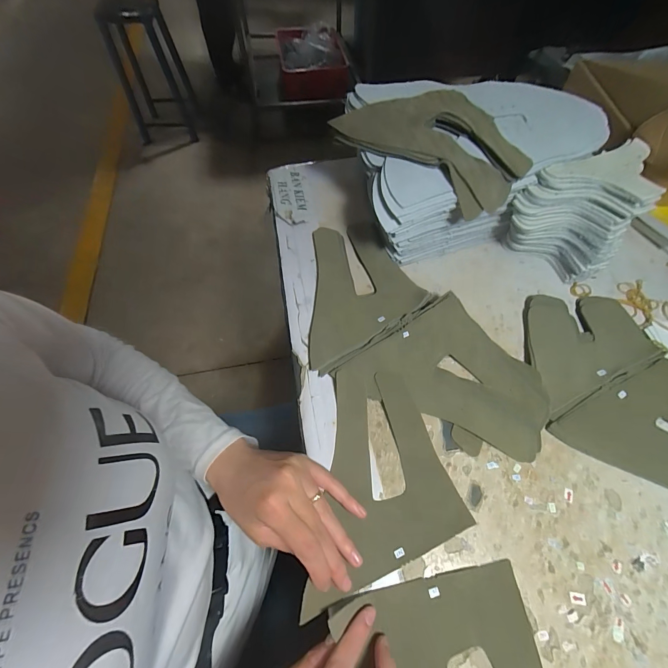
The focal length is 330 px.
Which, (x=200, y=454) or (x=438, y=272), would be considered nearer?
(x=200, y=454)

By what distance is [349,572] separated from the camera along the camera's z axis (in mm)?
254

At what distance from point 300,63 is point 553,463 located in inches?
111.19

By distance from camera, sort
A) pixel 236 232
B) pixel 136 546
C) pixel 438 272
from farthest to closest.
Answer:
pixel 236 232, pixel 438 272, pixel 136 546

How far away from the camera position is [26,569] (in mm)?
151

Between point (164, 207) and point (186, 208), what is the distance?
0.439 ft

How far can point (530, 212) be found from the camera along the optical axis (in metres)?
0.337

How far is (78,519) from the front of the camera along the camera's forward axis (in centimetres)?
17.3

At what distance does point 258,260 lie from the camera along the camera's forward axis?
154.4 cm

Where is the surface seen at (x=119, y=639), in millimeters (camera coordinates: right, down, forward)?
(-106, 151, 168)

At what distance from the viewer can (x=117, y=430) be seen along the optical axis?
210 millimetres

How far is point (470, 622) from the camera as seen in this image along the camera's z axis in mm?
239

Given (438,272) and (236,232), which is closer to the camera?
(438,272)

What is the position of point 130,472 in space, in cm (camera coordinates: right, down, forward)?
(-11.9, 8.2, 20.1)

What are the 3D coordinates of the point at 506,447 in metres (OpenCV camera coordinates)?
(0.160, 0.105, 0.296)

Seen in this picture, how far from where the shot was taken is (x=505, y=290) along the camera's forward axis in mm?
387

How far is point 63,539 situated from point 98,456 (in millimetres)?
40

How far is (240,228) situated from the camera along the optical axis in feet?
5.431

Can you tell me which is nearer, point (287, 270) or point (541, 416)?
point (541, 416)

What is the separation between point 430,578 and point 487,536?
0.191 ft

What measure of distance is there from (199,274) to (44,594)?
167.5cm

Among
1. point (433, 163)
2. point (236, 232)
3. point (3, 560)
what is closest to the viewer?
point (3, 560)

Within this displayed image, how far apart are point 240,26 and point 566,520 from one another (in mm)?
2967
